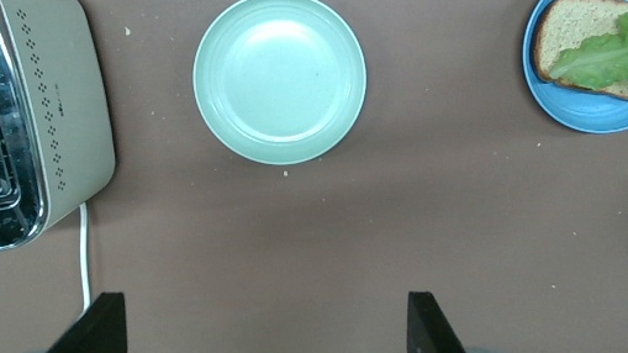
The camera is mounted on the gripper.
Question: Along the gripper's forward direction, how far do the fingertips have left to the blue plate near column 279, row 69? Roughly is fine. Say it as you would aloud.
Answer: Forty-one centimetres.

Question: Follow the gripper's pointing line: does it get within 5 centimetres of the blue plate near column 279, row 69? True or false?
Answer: False.

